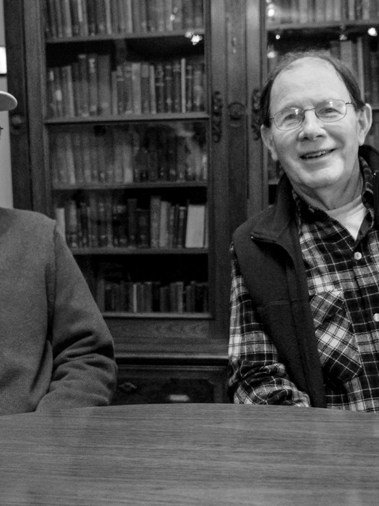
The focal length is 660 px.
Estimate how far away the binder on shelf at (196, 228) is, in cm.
261.5
